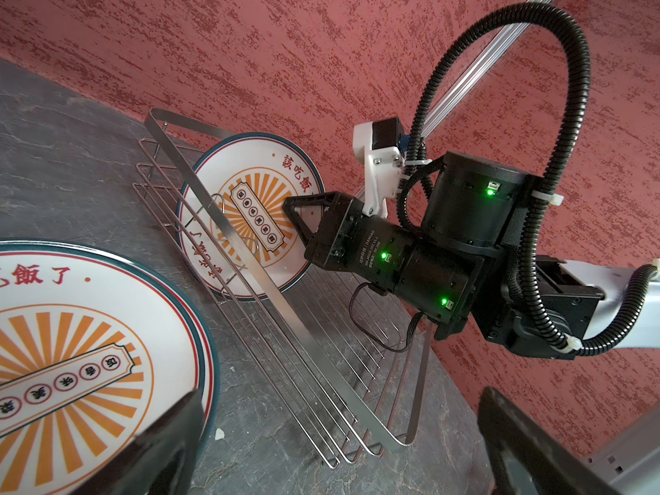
Along the viewing direction, how far away is the surface at (75, 137)? Report lengths in inches. No need to be exact.
=> 14 inches
What's the camera depth reading for the surface at (447, 385)? Report lengths in inches. No need to be exact.
=> 25 inches
Tell me the distance from the camera to the surface at (658, 361). Report lengths in inches. No need to be exact.
=> 21 inches
Is the surface at (371, 180) at a shallower depth than the surface at (261, 222)? (yes/no)
=> yes
